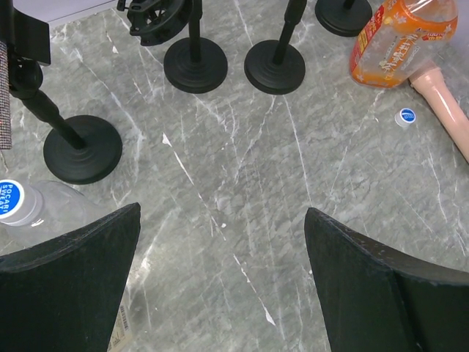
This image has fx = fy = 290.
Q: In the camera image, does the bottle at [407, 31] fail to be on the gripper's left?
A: yes
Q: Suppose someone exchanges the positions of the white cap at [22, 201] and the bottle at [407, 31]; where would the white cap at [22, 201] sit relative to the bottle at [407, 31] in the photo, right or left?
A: right
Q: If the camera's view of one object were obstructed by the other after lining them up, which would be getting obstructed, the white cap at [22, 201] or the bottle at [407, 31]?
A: the bottle
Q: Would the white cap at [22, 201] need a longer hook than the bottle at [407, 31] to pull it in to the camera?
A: no
